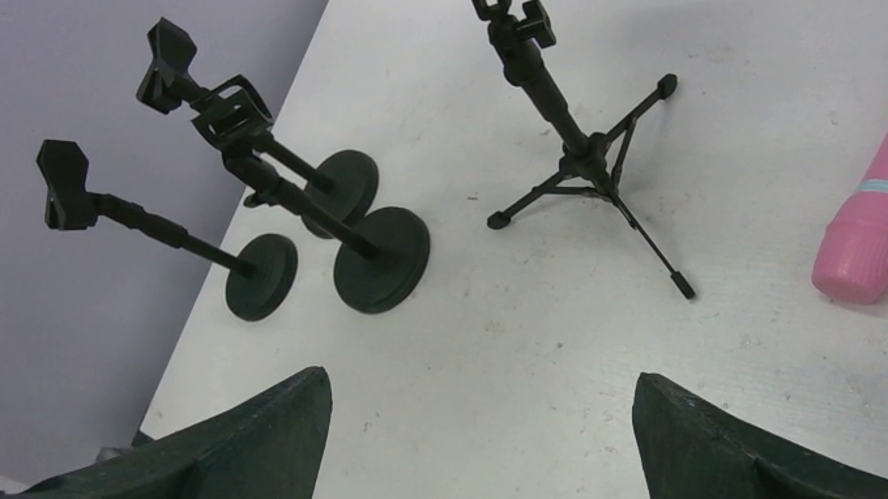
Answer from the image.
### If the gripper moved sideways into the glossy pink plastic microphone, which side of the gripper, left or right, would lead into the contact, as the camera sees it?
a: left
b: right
b

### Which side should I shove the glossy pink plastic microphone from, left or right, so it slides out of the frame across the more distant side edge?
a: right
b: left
a

